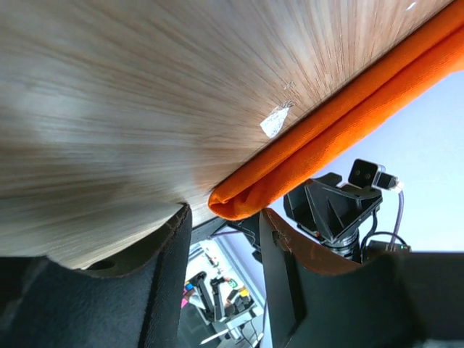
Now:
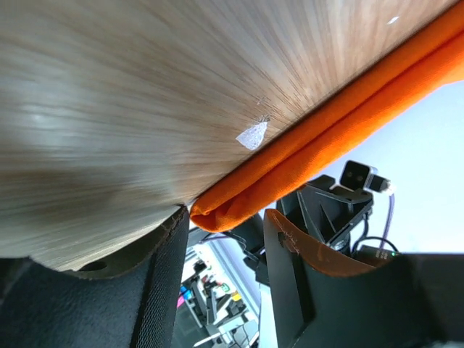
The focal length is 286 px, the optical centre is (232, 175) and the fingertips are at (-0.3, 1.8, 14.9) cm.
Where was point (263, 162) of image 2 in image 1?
[281, 150]
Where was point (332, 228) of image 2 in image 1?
[340, 223]
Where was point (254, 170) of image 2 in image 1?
[272, 158]
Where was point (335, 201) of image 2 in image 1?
[343, 197]
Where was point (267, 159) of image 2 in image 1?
[284, 146]
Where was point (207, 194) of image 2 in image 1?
[226, 183]
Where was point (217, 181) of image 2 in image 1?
[236, 170]
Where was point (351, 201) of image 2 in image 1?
[359, 198]
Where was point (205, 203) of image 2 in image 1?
[224, 191]
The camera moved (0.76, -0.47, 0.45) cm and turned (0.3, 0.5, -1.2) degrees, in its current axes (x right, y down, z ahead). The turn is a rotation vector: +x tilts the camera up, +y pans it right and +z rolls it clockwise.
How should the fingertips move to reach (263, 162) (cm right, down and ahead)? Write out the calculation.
In image 1: (281, 150)
Lens distortion: small
Corrected for the turn = (281, 150) rotated by (-0.3, -0.5, 1.2) degrees = (279, 153)
Parallax in x = 279 − 263 = 16 px
Pixels from centre = 279 − 232 = 47 px
Depth = (focal length × move right − pixels from centre × move ahead) ÷ parallax = (286 × 0.76 − 47 × 0.45) ÷ 16 = (217.36 − 21.15) ÷ 16 = 196.21 ÷ 16 = 12.3 cm
Right of the camera = (x − centre x) × depth ÷ focal length = (263 − 232) × 12.3 ÷ 286 = 1.3 cm
Down from the camera = (y − centre y) × depth ÷ focal length = (162 − 175) × 12.3 ÷ 286 = -0.6 cm
From the fingertips = (right, down, depth) − fingertips = (1.3, -0.6, 12.3) − (-0.3, 1.8, 14.9) = (1.6, -2.4, -2.6) cm
Between the fingers? no
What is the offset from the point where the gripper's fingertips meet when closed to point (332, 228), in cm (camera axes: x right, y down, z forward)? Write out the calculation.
In image 1: (340, 223)
Lens distortion: small
Corrected for the turn = (340, 223) rotated by (-0.3, -0.5, 1.2) degrees = (336, 227)
Parallax in x = 336 − 332 = 4 px, too small to triangulate
Estimated depth ≈ 34.6 cm
Right of the camera = (x − centre x) × depth ÷ focal length = (332 − 232) × 34.6 ÷ 286 = 12.1 cm
Down from the camera = (y − centre y) × depth ÷ focal length = (228 − 175) × 34.6 ÷ 286 = 6.4 cm
From the fingertips = (right, down, depth) − fingertips = (12.1, 6.4, 34.6) − (-0.3, 1.8, 14.9) = (12.4, 4.6, 19.7) cm
Between the fingers? no
